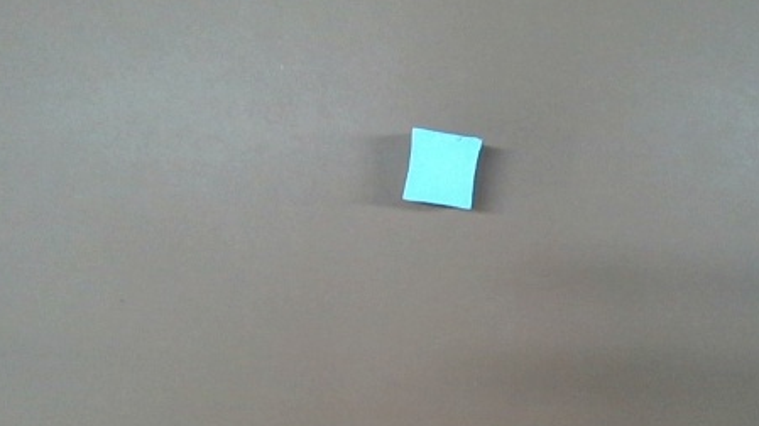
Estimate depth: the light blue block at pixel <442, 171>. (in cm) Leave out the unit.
54.0

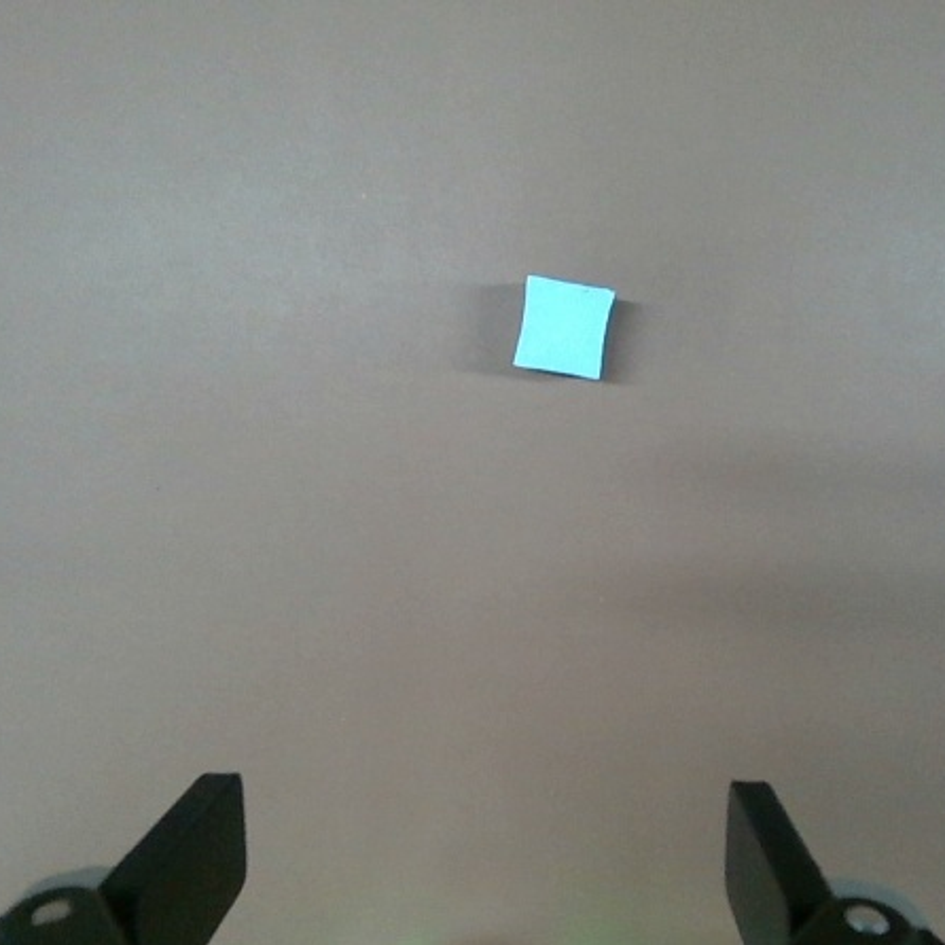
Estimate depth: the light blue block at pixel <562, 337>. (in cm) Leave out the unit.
53.8

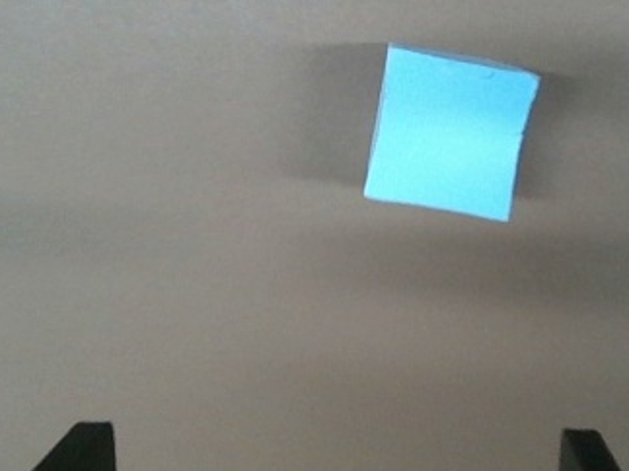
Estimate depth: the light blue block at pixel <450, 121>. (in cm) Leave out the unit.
28.8

